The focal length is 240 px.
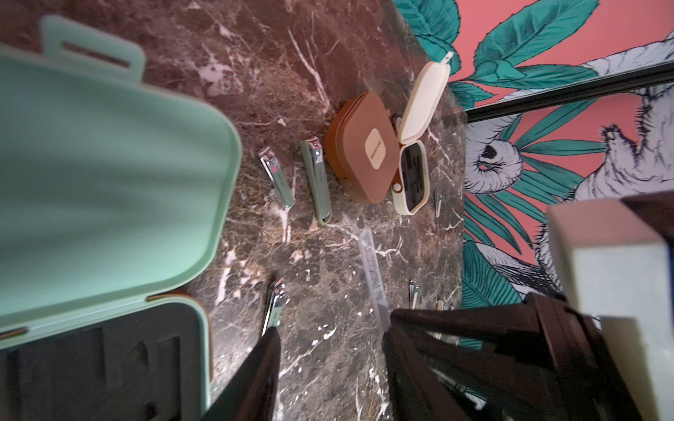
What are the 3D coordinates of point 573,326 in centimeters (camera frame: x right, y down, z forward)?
(12.7, 6.0, 12.3)

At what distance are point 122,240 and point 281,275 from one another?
13.1 centimetres

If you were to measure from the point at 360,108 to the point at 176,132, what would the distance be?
212mm

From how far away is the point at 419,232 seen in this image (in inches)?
18.09

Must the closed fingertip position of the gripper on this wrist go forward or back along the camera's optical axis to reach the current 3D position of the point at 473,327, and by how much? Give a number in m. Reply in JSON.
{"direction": "forward", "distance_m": 0.038}

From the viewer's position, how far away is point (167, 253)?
131mm

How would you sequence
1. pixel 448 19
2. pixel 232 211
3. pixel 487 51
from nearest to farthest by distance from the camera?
pixel 232 211
pixel 448 19
pixel 487 51

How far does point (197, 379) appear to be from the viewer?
157 mm

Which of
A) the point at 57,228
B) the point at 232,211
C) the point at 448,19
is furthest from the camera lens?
the point at 448,19

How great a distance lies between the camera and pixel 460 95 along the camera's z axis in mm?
677

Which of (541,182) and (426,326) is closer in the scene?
(426,326)

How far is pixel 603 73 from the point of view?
55.2 cm

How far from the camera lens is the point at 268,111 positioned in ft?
0.70

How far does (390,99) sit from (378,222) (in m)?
0.18

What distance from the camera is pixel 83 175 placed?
0.286 ft

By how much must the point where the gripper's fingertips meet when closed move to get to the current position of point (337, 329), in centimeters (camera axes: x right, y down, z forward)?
(0.7, 8.9, 18.6)

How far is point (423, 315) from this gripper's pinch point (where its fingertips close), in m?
0.08

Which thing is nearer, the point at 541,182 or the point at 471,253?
the point at 541,182

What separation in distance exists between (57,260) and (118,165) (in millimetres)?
49

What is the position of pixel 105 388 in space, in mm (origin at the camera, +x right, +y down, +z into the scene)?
(-122, 94, 127)

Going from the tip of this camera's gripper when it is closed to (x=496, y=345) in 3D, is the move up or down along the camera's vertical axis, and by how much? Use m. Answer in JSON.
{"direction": "down", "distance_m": 0.024}

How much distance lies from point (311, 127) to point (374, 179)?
9.7 cm

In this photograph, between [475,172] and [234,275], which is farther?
[475,172]

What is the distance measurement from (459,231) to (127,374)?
71.1 cm

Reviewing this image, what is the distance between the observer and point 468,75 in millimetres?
594

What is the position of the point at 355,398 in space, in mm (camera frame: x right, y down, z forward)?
(33, 236, 307)

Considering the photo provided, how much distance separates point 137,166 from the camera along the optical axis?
9.6cm
